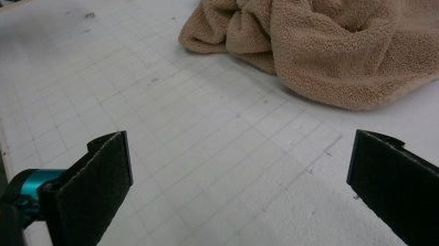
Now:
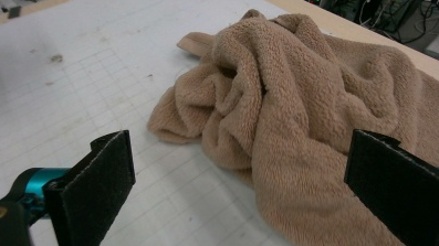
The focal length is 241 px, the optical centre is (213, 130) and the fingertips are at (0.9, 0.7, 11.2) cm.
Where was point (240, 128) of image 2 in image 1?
[259, 2]
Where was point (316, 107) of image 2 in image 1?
out of view
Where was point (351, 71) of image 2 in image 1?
out of view
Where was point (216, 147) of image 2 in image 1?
[240, 30]
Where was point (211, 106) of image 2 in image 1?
[233, 9]
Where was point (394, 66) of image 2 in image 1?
out of view
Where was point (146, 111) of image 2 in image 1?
[174, 38]
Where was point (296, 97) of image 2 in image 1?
out of view
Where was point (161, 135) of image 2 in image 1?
[191, 43]
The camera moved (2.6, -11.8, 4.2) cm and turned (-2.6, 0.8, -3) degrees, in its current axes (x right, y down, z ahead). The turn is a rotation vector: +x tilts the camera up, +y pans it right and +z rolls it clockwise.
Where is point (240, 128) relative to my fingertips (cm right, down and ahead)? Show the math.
In image 1: (259, 2)
Lens distortion: small
With the camera's turn undone = (259, 2) rotated by (2.6, -0.8, 3) degrees = (264, -9)
Disparity in y = -9 − 128 = -137 px
Pixels from centre = -9 − 130 = -139 px
Depth = (focal length × move down − pixels from centre × move ahead) ÷ disparity = (241 × (-11.8) − (-139) × 4.2) ÷ (-137) = (-2843.8 − (-583.8)) ÷ (-137) = -2260 ÷ (-137) = 16.5 cm
Right of the camera = (x − centre x) × depth ÷ focal length = (240 − 213) × 16.5 ÷ 241 = 1.8 cm
Down from the camera = (y − centre y) × depth ÷ focal length = (128 − 130) × 16.5 ÷ 241 = -0.1 cm
From the fingertips = (right, down, depth) − fingertips = (1.8, -0.1, 16.5) − (0.9, 0.7, 11.2) = (0.9, -0.8, 5.3) cm
Would closing now pinch that exact spot? no
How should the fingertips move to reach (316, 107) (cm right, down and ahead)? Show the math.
In image 1: out of view, so can't triangulate
Depth ≈ 17.6 cm
Right of the camera = (x − centre x) × depth ÷ focal length = (316 − 213) × 17.6 ÷ 241 = 7.5 cm
Down from the camera = (y − centre y) × depth ÷ focal length = (107 − 130) × 17.6 ÷ 241 = -1.7 cm
From the fingertips = (right, down, depth) − fingertips = (7.5, -1.7, 17.6) − (0.9, 0.7, 11.2) = (6.6, -2.4, 6.4) cm
Would closing now pinch that exact spot? no
